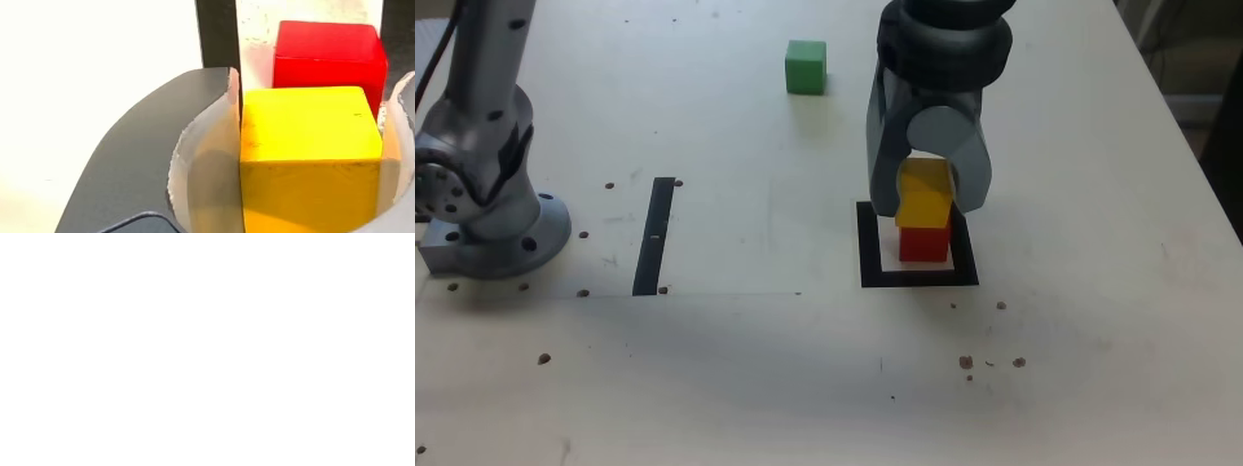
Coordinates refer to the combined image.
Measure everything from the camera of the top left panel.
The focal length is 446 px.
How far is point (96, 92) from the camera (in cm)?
21.9
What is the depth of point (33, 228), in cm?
27.9
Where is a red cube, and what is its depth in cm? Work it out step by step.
Position in the image: (330, 58)
Edge pixels: (274, 52), (386, 74)
Size in pixels = √((386 − 274)² + (74 − 52)²) = 114 px
Physical size ≈ 3.9 cm
Depth = focal length × physical size / size in pixels = 446 × 3.9 / 114 = 15.3 cm
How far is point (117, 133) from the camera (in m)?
0.093
